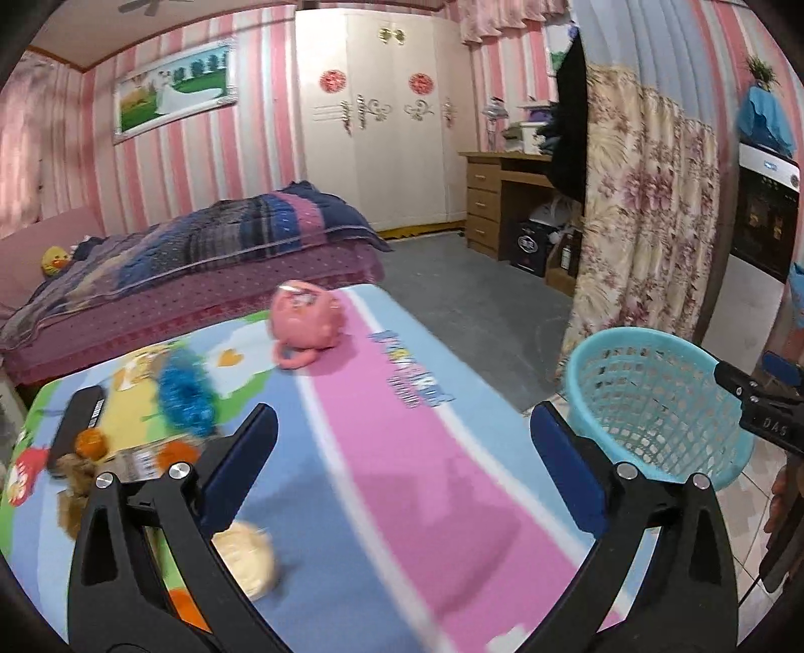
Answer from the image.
Before I do anything, I need to know how wide the pink mug @ column 308, row 318 is.
Options: 42 mm | 86 mm

86 mm

What's the distance to the pink mug @ column 308, row 318 from the camera position?
Options: 324 mm | 184 mm | 570 mm

324 mm

distance from camera to the basket @ column 643, row 393?
Options: 335 mm | 613 mm | 100 mm | 183 mm

335 mm

